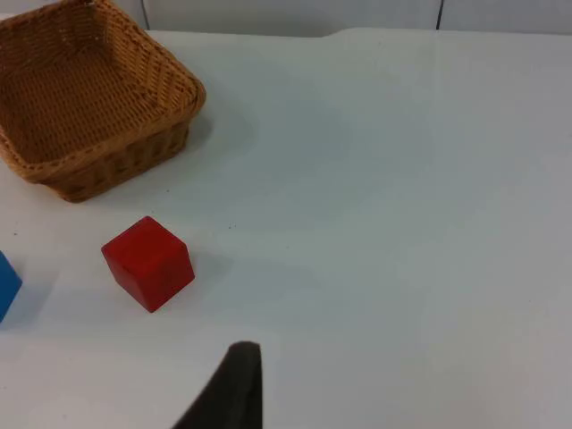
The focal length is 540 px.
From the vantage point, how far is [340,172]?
0.554m

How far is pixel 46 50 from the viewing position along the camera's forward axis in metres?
0.675

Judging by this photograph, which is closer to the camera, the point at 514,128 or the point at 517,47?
the point at 514,128

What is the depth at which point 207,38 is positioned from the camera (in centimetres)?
72.5

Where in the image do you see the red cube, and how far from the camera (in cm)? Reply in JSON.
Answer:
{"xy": [148, 262], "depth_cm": 42.7}

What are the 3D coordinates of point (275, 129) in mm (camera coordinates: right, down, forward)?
(-10, -112, 602)

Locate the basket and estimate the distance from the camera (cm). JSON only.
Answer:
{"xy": [88, 98], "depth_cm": 63.2}

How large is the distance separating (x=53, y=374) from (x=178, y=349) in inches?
3.77

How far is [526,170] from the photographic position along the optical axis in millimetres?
546

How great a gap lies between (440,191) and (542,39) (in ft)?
1.027

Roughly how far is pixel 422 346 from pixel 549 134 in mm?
298

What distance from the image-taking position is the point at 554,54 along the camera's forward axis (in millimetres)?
673

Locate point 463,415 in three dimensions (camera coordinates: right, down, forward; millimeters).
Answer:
(127, 132, 390)

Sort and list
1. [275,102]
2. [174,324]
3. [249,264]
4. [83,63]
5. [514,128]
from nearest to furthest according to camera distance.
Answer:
[174,324] < [249,264] < [514,128] < [275,102] < [83,63]

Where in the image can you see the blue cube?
(8, 283)

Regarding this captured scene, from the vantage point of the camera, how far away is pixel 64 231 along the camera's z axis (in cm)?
51.7

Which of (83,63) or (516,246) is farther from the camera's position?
(83,63)

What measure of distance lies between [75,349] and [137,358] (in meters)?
0.052

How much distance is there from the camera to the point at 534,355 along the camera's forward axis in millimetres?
418

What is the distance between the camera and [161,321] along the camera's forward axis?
1.475ft
